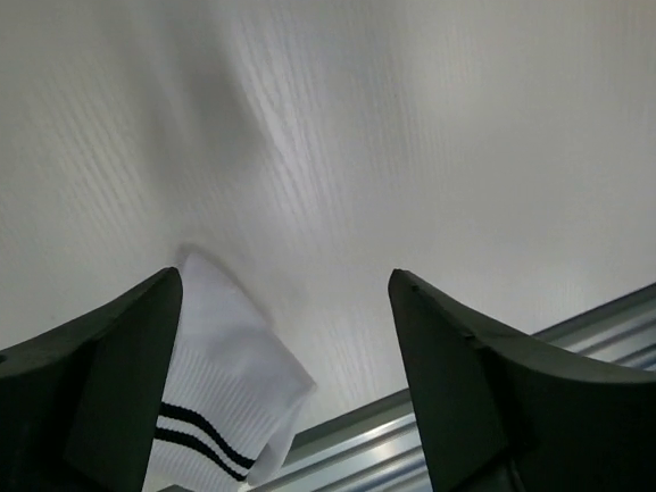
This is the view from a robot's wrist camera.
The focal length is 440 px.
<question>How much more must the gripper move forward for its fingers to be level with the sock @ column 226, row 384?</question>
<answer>Approximately 0.019 m.</answer>
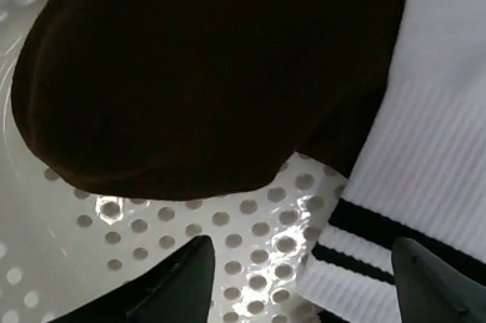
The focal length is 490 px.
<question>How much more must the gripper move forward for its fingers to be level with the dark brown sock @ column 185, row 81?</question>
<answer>Approximately 0.046 m.</answer>
